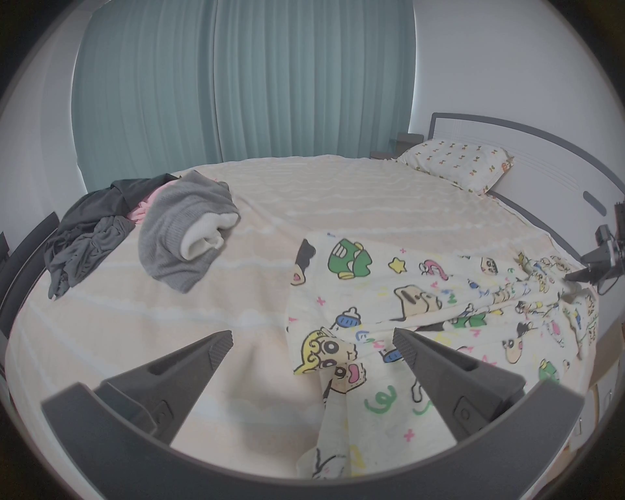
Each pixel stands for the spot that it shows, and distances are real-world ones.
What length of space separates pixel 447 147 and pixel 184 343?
4.594 feet

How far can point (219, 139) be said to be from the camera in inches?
41.77

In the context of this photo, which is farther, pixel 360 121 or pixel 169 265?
pixel 360 121

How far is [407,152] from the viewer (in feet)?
3.173

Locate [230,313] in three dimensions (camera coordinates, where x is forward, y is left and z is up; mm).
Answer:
(142, 74, -59)

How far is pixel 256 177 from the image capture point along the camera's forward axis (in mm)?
559

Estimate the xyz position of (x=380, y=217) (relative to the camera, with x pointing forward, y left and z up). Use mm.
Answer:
(295, -128, 60)

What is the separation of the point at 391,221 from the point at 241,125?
1.357 metres

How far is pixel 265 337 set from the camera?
12.5cm

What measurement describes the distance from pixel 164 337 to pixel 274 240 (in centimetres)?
17.2

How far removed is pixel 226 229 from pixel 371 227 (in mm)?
235

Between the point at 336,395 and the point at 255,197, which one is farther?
the point at 255,197

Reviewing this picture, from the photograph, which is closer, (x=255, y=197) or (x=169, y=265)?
(x=169, y=265)

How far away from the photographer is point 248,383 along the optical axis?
0.096m

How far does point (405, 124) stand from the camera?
1.244 metres

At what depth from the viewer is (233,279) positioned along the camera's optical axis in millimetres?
176

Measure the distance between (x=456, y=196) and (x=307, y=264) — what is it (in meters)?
0.641

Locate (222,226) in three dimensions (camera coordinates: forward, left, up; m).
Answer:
(0.231, 0.132, 0.036)

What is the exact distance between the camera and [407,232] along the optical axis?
0.839 ft

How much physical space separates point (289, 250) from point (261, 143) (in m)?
1.326

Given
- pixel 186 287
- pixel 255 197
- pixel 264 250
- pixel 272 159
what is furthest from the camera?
pixel 272 159

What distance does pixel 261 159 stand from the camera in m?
0.942

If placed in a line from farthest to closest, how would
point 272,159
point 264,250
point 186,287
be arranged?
1. point 272,159
2. point 264,250
3. point 186,287
